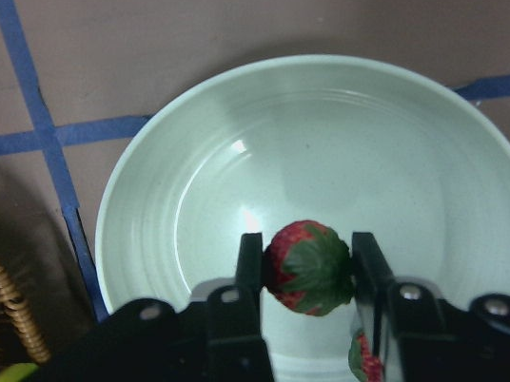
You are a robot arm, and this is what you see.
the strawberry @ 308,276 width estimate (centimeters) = 2.8
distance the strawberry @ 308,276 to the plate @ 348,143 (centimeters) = 7.3
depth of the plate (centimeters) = 19.9
